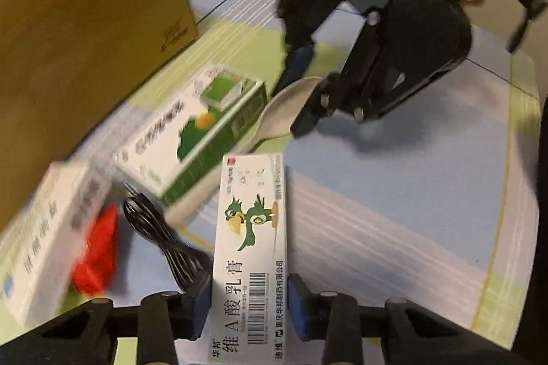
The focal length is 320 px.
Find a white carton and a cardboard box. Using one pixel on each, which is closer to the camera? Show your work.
White carton: pixel (248, 317), depth ≈ 14.1 cm
Cardboard box: pixel (187, 135), depth ≈ 20.3 cm
Compare the depths: 14.1 < 20.3
Closer to the camera: white carton
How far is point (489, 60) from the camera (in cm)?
24.4
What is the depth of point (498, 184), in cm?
18.8
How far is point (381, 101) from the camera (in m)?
0.144
